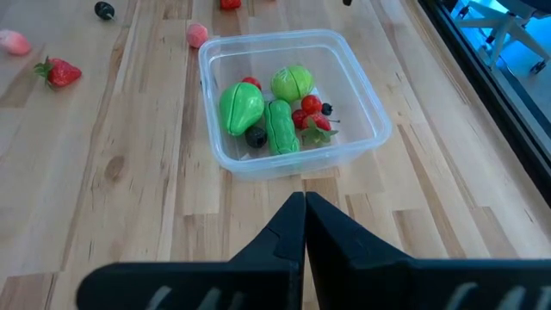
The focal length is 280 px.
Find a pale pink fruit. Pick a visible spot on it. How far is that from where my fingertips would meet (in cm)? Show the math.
Where the fingertips would meet: pixel (307, 204), depth: about 10.9 cm
Pale pink fruit: pixel (14, 43), depth: about 35.3 cm
Ahead = object depth - fingertip depth = 35.3 - 10.9 = 24.4 cm
Right of the fingertips: about -35.0 cm
Down from the fingertips: about -16.2 cm
Straight-line distance = sqrt(ahead^2 + right^2 + down^2) = sqrt(24.4^2 + (-35.0)^2 + (-16.2)^2) = 45.6 cm
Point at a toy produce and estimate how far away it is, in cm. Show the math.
Position in the image: (242, 100)
Edges: (225, 90), (254, 123)
Size in the image = sqrt((254 - 225)^2 + (123 - 90)^2) = 44 px
Physical size: about 4.9 cm
Depth = focal length * physical size / size in the image = 280 * 4.9 / 44 = 31.2 cm
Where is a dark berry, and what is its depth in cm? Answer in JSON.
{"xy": [255, 133], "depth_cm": 31.5}
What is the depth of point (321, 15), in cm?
47.3
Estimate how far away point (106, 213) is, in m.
0.27
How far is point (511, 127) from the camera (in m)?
0.36
